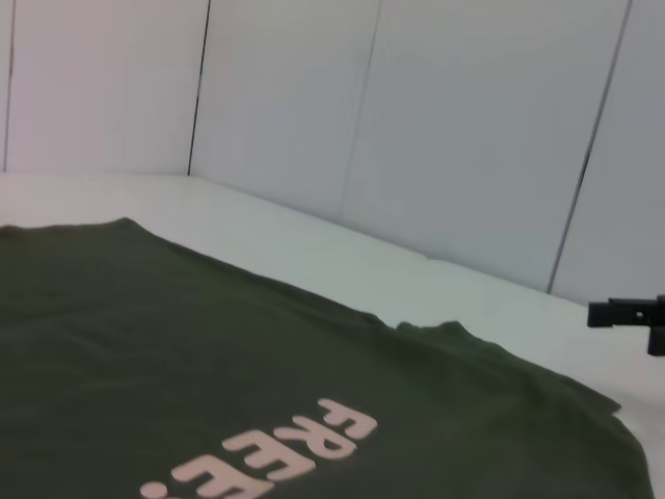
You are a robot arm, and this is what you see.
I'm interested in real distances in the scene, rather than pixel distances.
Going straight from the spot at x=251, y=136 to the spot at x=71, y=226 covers 503mm.
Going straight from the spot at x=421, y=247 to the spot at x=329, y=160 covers 232mm.
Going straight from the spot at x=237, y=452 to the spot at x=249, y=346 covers 158mm.
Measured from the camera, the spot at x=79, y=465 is 333mm away.
